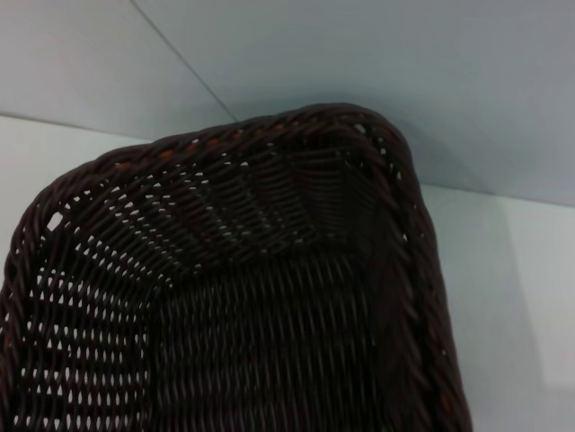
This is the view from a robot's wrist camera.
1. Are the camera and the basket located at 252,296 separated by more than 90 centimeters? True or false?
False
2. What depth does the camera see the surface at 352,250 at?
About 35.3 centimeters
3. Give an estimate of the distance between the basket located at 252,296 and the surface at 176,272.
About 6.2 centimeters
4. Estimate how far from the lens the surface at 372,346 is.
About 32.9 centimeters
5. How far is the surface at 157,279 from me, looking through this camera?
About 38.7 centimeters
